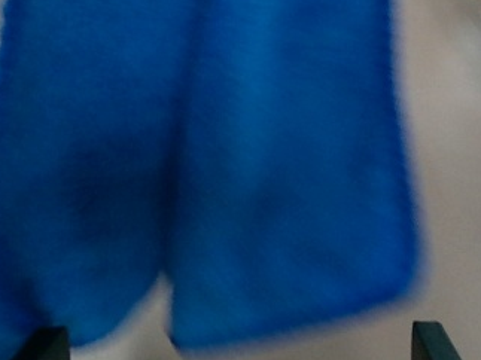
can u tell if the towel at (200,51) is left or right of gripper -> left
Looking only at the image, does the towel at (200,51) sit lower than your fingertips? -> no
